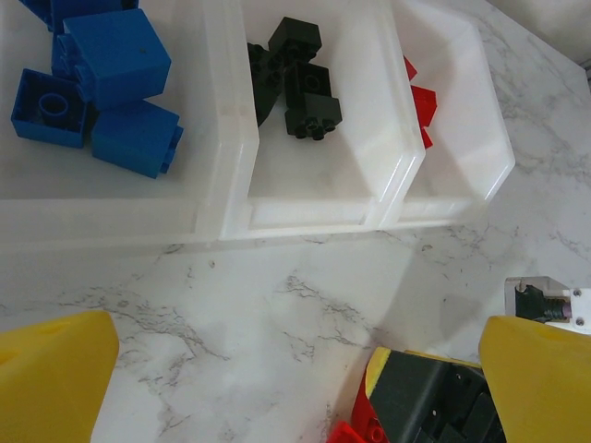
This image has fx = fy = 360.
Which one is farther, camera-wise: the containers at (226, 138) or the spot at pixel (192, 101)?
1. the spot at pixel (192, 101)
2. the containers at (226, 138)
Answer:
1.
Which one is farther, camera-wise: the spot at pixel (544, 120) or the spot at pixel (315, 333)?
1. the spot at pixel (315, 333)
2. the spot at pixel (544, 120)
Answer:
2.
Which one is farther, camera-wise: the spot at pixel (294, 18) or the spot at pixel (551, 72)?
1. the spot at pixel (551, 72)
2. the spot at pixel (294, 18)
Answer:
1.
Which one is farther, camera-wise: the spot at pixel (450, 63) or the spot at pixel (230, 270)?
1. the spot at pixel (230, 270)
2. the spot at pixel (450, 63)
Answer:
2.
